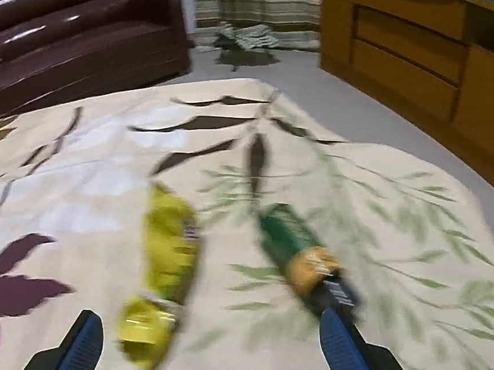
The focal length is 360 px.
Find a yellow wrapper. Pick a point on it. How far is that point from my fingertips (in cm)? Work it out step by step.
Where the fingertips would meet: pixel (210, 317), depth ≈ 13.1 cm
Yellow wrapper: pixel (149, 319), depth ≈ 15.3 cm
Forward = object depth - fingertip depth = 15.3 - 13.1 = 2.2 cm
Right of the fingertips ≈ -2.7 cm
Down from the fingertips ≈ 0.7 cm
Distance = √(forward² + right² + down²) = √(2.2² + (-2.7)² + 0.7²) = 3.6 cm
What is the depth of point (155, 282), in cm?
16.4
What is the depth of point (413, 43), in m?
1.21
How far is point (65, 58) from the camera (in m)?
1.54
